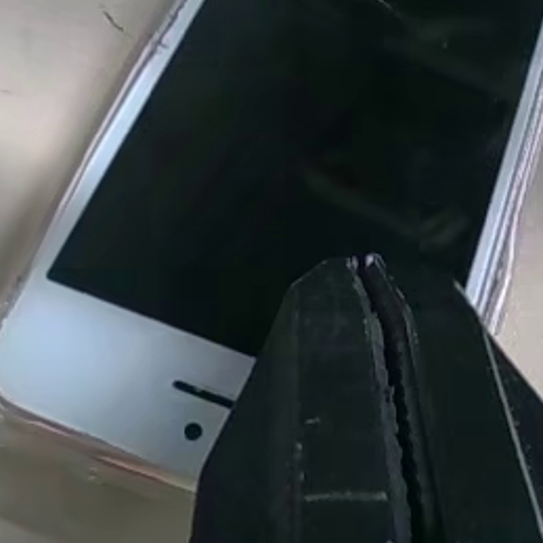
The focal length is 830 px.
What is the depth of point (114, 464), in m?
0.099
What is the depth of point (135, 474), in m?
0.100
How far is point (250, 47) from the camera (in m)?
0.129
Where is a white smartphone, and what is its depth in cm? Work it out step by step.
Position in the image: (288, 131)
Endpoints: (142, 57), (510, 261)
Size in pixels = √((510 − 142)² + (261 − 57)²) = 421 px
Real size ≈ 6.3 cm
Distance from the camera = focal length × real size / size in pixels = 830 × 6.3 / 421 = 12.4 cm
